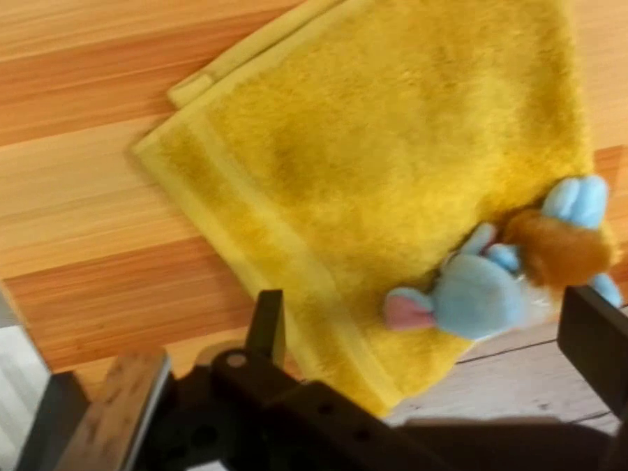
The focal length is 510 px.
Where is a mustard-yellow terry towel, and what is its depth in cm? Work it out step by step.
Location: (379, 126)
Edge pixels: (242, 282), (569, 31)
Size in the image = sqrt((569 - 242)^2 + (282 - 31)^2) = 412 px
Real size: about 17.9 cm
Distance from the camera = focal length * real size / size in the image = 510 * 17.9 / 412 = 22.2 cm
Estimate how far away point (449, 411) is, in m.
0.334
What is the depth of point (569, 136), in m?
0.224
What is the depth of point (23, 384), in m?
0.272
